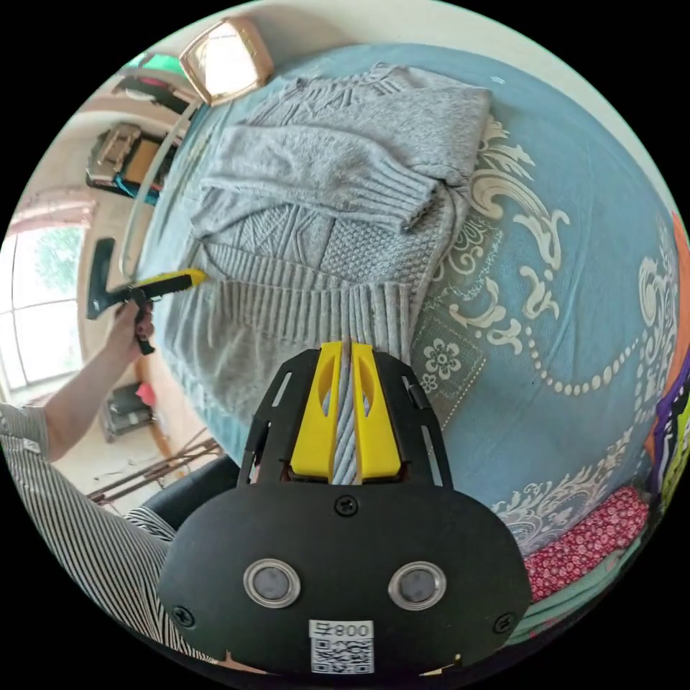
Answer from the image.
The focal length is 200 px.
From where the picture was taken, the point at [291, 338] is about 0.248 meters away.
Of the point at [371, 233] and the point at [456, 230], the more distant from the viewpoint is the point at [371, 233].
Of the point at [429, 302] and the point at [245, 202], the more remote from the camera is the point at [245, 202].
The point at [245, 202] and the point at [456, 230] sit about 0.303 meters from each other.
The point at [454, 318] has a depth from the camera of 0.182 meters.
